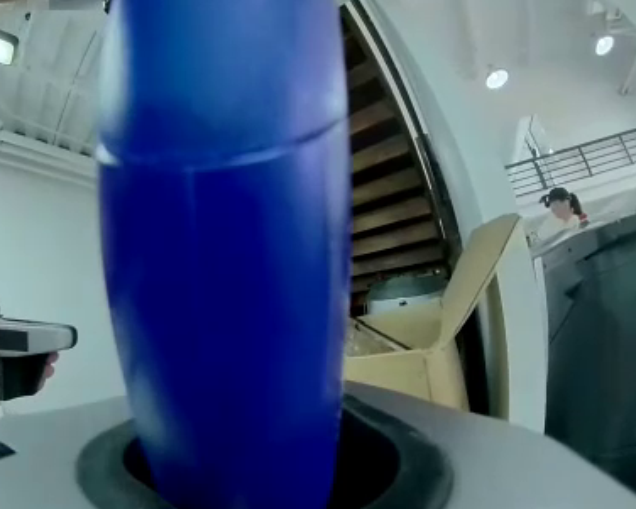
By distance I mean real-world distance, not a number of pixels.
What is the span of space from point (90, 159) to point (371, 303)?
2623 millimetres

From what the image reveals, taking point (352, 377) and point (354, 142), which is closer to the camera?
point (352, 377)

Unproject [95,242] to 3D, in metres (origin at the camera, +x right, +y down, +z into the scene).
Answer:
(-2.213, -0.113, 1.973)

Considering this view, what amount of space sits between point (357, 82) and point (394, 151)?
544 mm

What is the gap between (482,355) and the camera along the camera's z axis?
1541mm

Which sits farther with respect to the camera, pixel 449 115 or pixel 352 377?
pixel 449 115

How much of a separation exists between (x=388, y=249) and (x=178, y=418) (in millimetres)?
2515

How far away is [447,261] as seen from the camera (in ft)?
7.620

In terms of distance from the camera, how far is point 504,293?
592mm

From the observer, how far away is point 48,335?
0.154 meters

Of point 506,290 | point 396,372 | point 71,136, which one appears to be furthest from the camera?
point 71,136

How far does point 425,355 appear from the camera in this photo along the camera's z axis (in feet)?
1.447

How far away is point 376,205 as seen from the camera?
88.75 inches

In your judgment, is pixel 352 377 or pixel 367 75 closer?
pixel 352 377

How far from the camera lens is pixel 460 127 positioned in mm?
694

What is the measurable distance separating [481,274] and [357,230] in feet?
6.322

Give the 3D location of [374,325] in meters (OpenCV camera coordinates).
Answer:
(0.231, 0.283, 1.014)

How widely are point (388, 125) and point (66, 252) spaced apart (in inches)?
117.72

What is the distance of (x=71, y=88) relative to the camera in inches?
44.85

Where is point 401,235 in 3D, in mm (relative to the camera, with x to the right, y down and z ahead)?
(771, -168, 2342)

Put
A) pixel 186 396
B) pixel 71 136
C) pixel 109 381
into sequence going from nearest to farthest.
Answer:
pixel 186 396 < pixel 71 136 < pixel 109 381

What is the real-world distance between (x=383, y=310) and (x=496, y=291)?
88.9 centimetres

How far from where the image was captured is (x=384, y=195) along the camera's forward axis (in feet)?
6.590
